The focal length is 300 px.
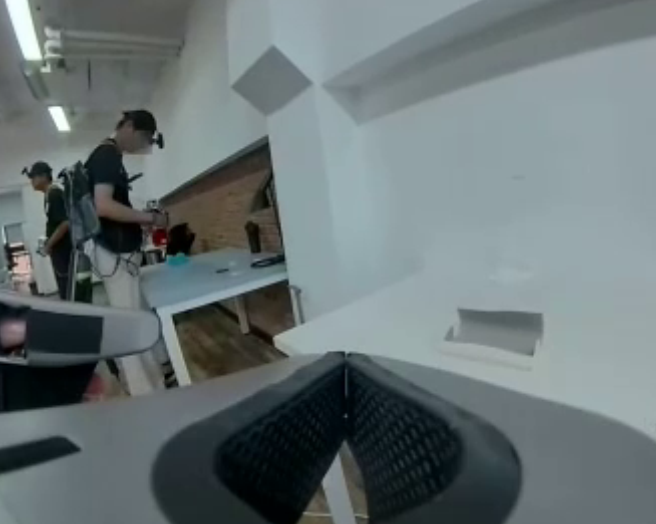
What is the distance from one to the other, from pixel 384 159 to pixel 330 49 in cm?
46.7

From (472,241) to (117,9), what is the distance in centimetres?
349.3

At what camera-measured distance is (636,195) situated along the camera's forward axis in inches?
19.78

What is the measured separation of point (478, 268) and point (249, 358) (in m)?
1.766

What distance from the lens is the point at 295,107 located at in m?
1.132

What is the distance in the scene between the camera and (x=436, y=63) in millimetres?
801

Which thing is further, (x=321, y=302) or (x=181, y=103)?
(x=181, y=103)

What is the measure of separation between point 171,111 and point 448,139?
132.07 inches

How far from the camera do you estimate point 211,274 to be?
1663mm

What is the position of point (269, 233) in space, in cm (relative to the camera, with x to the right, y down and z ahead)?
(-36.9, -17.2, 190.9)

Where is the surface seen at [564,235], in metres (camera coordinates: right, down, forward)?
(0.625, -0.045, 0.670)

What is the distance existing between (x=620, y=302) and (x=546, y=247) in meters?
0.265

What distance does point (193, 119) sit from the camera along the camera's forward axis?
2.431 metres

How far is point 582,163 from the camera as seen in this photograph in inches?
22.92

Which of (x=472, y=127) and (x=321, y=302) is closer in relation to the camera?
(x=472, y=127)

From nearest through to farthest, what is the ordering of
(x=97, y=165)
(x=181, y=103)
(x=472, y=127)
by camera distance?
(x=472, y=127)
(x=97, y=165)
(x=181, y=103)

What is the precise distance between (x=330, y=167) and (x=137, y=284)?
1.170 m

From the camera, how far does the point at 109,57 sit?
90.94 inches

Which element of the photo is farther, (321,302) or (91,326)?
(321,302)

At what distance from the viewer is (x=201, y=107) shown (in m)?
2.232

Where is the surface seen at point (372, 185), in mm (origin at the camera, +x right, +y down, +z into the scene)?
(173, -299, 1158)

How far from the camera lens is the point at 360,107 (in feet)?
3.602

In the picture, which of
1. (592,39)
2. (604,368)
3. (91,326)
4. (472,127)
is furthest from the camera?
(472,127)
